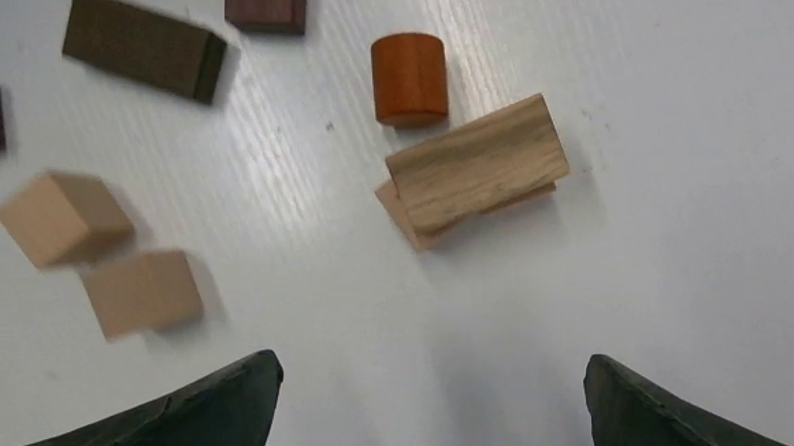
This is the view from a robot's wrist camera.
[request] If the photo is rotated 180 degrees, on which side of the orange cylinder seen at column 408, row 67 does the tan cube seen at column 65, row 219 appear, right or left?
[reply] Right
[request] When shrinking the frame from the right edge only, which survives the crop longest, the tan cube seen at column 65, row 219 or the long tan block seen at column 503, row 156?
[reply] The tan cube
